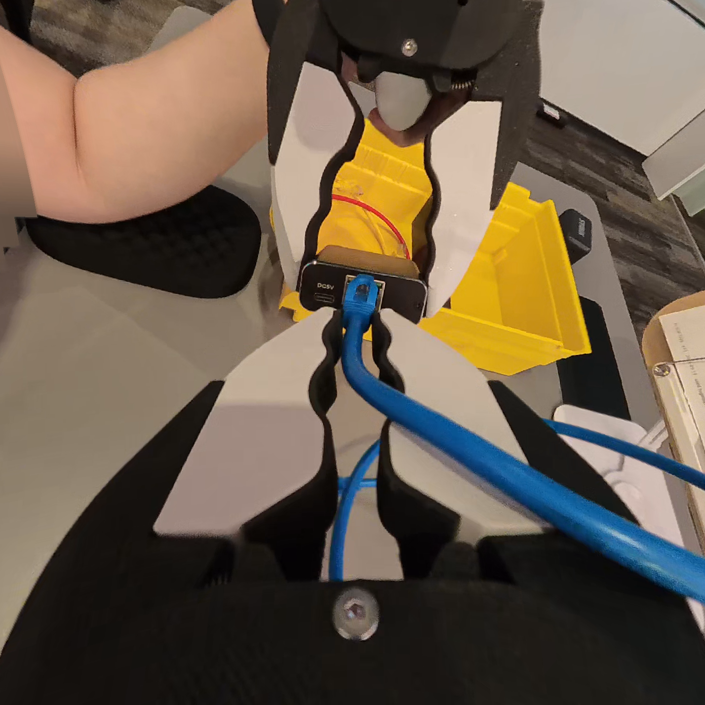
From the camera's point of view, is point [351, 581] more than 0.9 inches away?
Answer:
yes
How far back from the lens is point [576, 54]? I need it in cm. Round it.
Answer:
239 centimetres
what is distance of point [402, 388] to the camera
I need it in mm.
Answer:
94 millimetres
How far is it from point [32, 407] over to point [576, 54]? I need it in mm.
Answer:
3278 millimetres
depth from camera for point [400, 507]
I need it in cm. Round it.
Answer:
7 centimetres
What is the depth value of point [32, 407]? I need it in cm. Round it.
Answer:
29 centimetres
